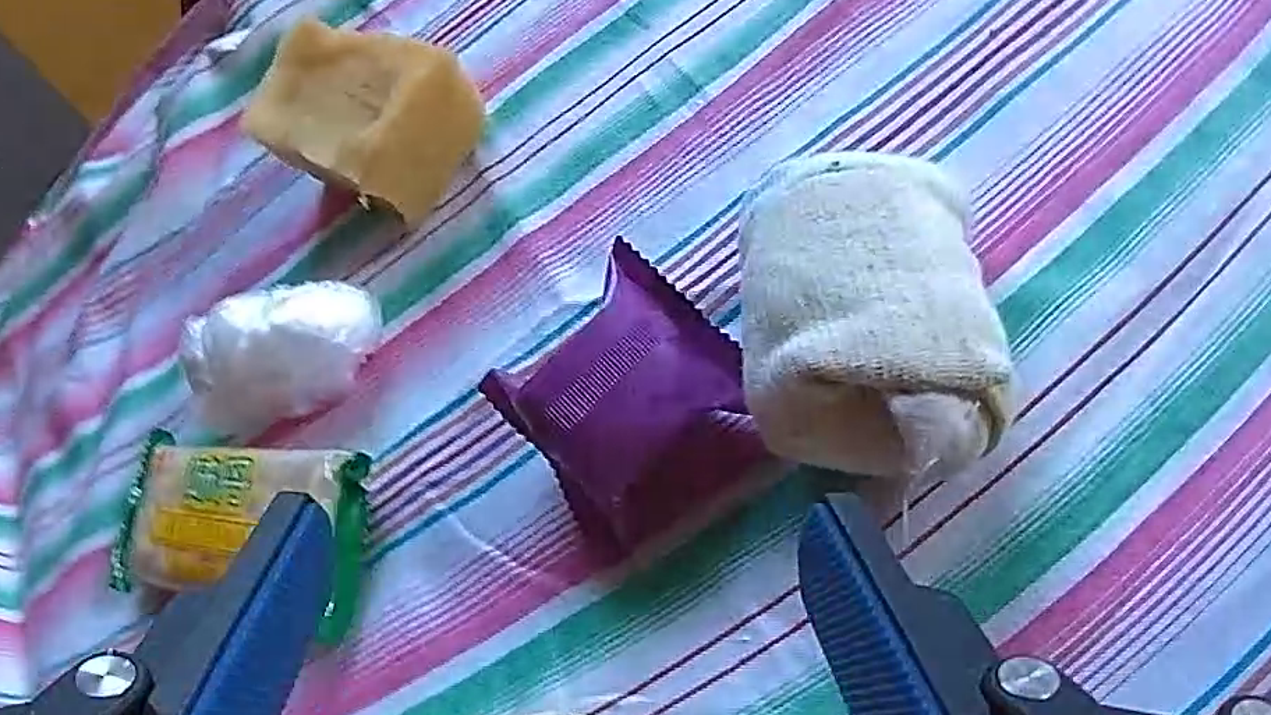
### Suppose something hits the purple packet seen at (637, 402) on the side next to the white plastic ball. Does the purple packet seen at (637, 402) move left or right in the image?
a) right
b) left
a

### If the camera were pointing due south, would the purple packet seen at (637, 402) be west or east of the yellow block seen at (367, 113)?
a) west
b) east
a

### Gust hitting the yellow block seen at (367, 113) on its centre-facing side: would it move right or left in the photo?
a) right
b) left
b

